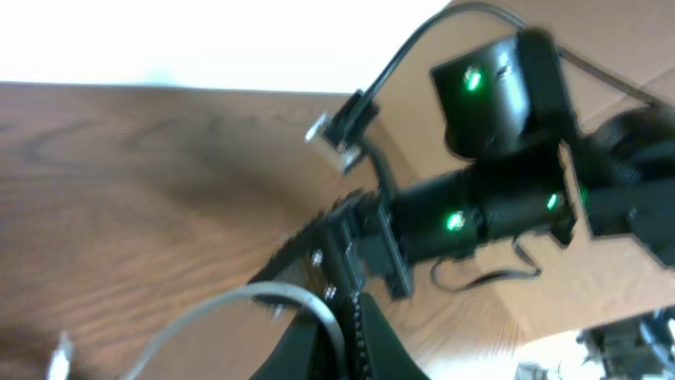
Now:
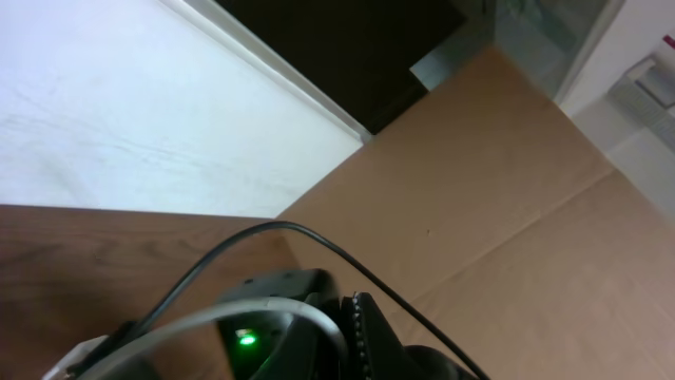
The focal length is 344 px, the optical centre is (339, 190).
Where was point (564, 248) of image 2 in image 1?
out of view
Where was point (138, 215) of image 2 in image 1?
[236, 93]
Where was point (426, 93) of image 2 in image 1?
out of view
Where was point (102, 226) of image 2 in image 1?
[209, 103]
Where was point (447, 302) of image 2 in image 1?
hidden
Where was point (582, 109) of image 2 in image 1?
out of view
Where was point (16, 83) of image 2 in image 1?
out of view
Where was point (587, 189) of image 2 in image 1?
out of view
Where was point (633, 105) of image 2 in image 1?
out of view
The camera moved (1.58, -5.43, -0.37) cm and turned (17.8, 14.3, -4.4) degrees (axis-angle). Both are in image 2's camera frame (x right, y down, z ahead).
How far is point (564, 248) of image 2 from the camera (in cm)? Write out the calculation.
Match in image 1: out of view, so can't triangulate
Estimated depth ~ 75.1 cm
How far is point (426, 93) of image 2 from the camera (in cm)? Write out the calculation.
Match in image 1: out of view, so can't triangulate
Estimated depth ~ 92.8 cm
